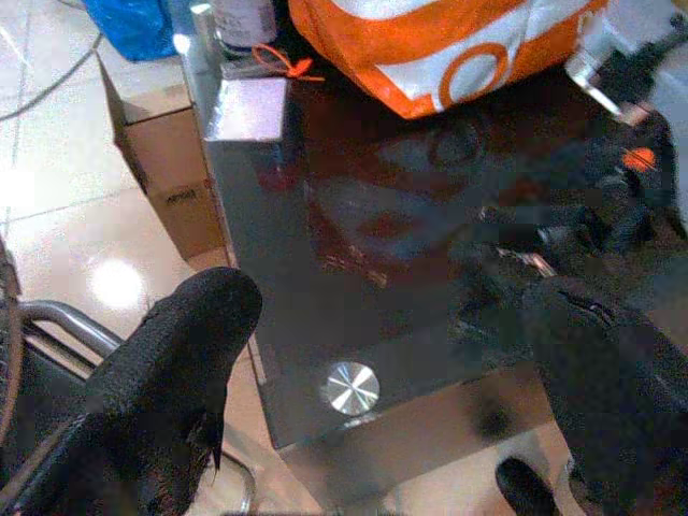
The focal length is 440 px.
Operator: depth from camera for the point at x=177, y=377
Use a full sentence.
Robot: The point at x=177, y=377 appears at a camera distance of 2.7 in.
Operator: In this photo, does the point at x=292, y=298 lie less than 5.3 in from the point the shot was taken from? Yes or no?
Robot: No
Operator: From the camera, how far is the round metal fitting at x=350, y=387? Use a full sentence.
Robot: The round metal fitting at x=350, y=387 is at a depth of 9.7 in.
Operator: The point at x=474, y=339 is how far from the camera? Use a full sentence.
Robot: From where the picture was taken, the point at x=474, y=339 is about 10.0 in away.
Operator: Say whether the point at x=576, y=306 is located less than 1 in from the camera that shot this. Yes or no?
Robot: No
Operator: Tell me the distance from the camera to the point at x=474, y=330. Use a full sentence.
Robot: From the viewpoint of this photo, the point at x=474, y=330 is 10.1 in away.
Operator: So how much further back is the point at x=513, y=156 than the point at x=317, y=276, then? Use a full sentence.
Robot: Compared with the point at x=317, y=276, the point at x=513, y=156 is farther from the lens by 1.7 in.
